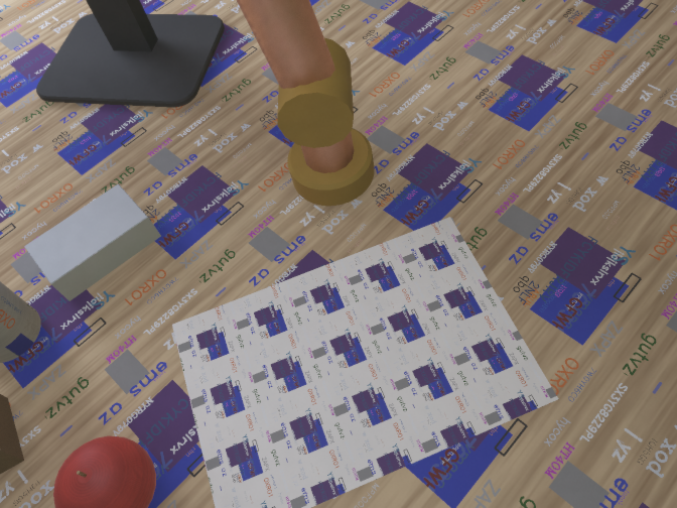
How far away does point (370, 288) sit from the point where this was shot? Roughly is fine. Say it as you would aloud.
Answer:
fifty-eight centimetres
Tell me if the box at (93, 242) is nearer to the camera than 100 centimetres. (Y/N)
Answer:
Y
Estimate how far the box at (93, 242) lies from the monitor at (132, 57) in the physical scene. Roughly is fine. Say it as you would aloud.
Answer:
thirty-one centimetres
